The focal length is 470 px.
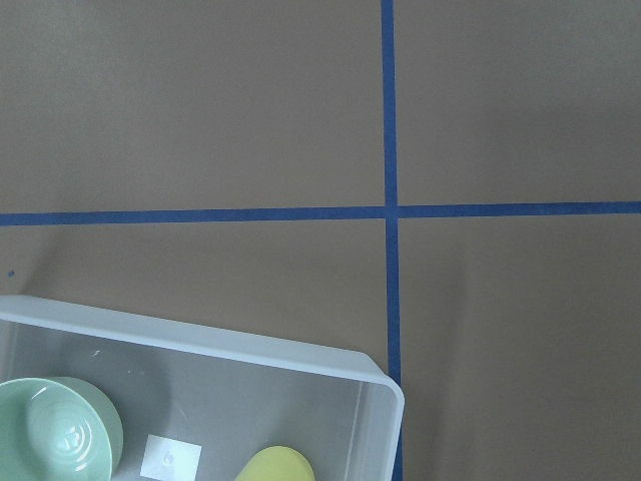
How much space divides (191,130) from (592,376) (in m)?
0.378

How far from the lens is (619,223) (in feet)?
1.219

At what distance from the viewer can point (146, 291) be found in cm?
38.1

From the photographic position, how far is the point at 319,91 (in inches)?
14.91

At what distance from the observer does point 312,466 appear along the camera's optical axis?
0.374m

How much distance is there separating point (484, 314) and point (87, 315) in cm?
30.5

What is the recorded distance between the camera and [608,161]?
0.372m

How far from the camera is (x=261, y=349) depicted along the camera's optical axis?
1.064 feet

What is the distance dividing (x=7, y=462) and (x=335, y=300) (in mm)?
296

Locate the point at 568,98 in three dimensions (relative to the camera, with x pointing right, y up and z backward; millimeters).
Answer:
(199, 116, -373)

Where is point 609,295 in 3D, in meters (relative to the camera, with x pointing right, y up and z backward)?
(0.230, -0.041, -0.371)

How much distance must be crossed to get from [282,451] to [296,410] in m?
0.032

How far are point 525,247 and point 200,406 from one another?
29.1 centimetres

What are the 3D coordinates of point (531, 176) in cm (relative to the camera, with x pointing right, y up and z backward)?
(16.9, 5.3, -37.3)

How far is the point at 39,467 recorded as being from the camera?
1.243ft

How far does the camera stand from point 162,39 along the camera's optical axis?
383mm

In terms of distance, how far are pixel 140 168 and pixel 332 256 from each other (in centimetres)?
17.2

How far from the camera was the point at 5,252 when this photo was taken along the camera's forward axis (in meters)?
0.384
